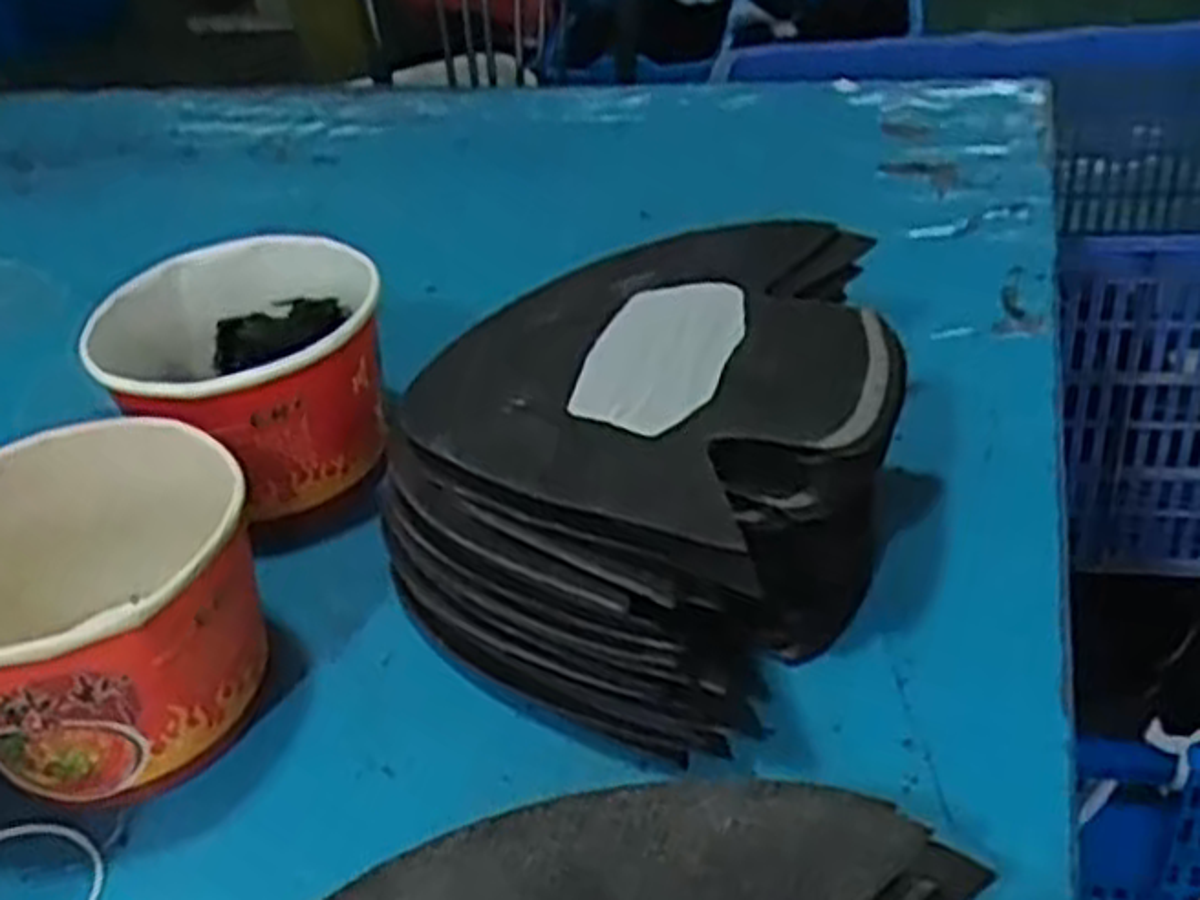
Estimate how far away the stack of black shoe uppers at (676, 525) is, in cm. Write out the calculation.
Edge pixels: (686, 232), (686, 764)
Real size ≈ 19.9 cm
Size in pixels = 764 - 232 = 532 px
Focal length ≈ 1230 px
Depth = focal length × real size / size in pixels = 1230 × 19.9 / 532 = 46.0 cm
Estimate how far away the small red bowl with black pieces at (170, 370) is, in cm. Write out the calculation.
Edge pixels: (82, 364), (381, 364)
Real size ≈ 12.9 cm
Size in pixels = 381 - 82 = 299 px
Depth = focal length × real size / size in pixels = 1230 × 12.9 / 299 = 53.1 cm
